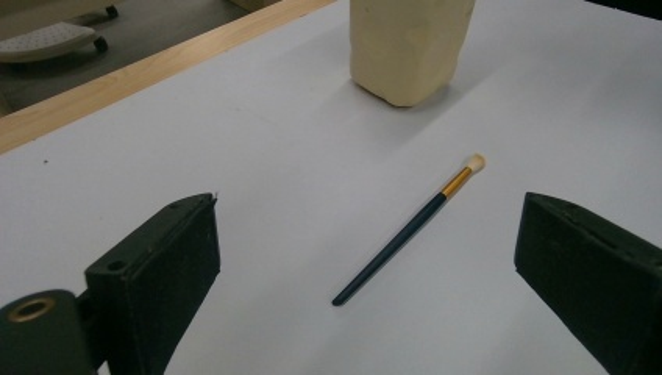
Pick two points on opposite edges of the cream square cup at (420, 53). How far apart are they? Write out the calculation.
Physical span ≈ 9.5 cm
Endpoints: (350, 53), (459, 53)
Span in the image = 459 - 350 = 109 px
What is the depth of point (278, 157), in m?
0.277
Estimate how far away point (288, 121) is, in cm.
30.4
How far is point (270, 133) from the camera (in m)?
0.295
